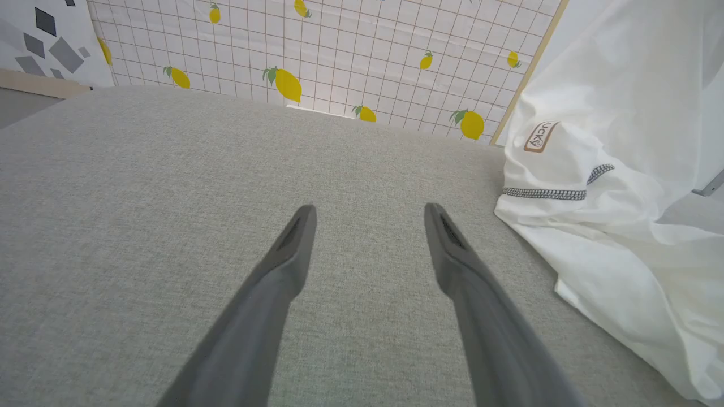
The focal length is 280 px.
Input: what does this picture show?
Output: a gripper's two fingers over a grey surface, with white cloth on the right and a lemon-patterned backdrop behind.
Input: Estimate the distance from the camera to the spot at pixel column 137, row 297. Tell me briefly.
Output: About 14.4 cm from the camera.
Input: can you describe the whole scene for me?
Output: two dark gripper fingers reach out over a mostly bare grey surface. white fabric with a small brown label and a patterned trim is bunched up on the right. behind it all is a white grid-patterned backdrop with yellow lemons on it.
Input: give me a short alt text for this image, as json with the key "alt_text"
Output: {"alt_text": "gripper fingers above a grey surface with white fabric to the right and a lemon-print grid backdrop"}
